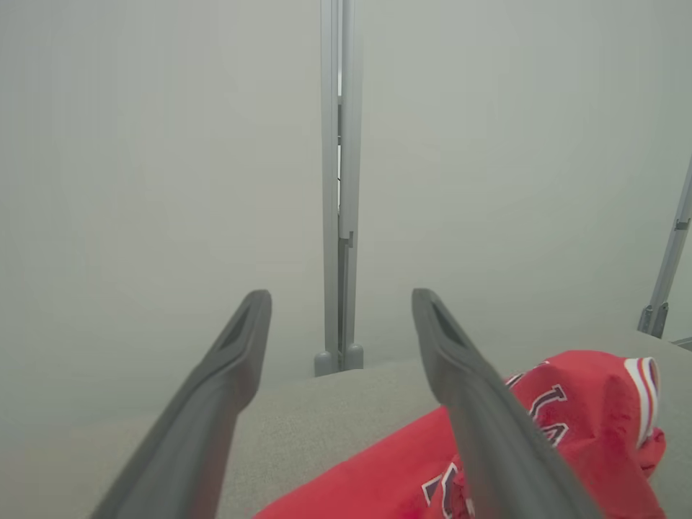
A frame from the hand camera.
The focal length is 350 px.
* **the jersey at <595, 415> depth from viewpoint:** 0.240 m
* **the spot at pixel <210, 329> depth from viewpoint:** 0.665 m
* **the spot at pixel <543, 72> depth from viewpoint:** 0.729 m
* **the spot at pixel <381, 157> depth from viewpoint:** 0.688 m
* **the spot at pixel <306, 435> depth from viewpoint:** 0.358 m
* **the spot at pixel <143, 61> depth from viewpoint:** 0.515 m
